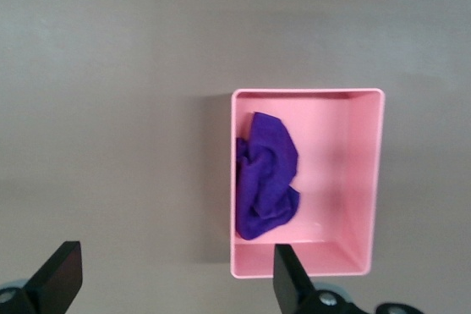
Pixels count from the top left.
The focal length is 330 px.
**Planning a pinch grasp on the cloth: how wide is it (centimetres)? Roughly is fine. Reply in plain English.**
10cm

**Before I go further, how long is the cloth (centimetres)? Roughly is fine. Reply in plain English.**
I'd guess 22cm.

**i need the depth for the pink bin
I need it in centimetres. Roughly is fine. Reply in plain English.**
Maybe 62cm.

